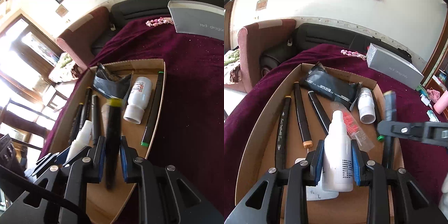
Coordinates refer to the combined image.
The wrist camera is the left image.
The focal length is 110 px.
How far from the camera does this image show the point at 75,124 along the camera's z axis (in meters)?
0.24

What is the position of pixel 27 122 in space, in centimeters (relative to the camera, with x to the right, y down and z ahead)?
(-78.6, 9.4, 76.1)

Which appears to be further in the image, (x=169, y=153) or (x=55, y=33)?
(x=55, y=33)

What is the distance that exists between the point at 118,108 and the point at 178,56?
20.9cm

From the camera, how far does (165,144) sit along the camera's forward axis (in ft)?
0.46

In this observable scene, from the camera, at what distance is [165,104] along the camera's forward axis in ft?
0.54

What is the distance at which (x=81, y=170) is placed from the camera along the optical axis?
0.07 m

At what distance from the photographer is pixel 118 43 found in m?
0.33

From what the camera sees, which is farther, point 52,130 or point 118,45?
point 118,45

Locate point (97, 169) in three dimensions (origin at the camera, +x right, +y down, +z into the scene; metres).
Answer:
(-0.011, 0.044, 0.072)

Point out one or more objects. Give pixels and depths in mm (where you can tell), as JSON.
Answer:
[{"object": "green-capped marker", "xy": [153, 110], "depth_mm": 157}, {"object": "grey box", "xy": [208, 25]}]

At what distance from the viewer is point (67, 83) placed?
2.17 meters

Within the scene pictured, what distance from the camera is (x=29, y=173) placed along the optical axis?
0.12 meters

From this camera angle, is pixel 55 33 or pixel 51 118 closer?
pixel 51 118

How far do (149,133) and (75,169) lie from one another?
0.375 feet

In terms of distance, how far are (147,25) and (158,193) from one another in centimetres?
51.9

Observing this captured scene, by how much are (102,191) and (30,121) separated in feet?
3.26

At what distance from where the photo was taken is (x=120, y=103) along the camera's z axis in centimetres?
11.3
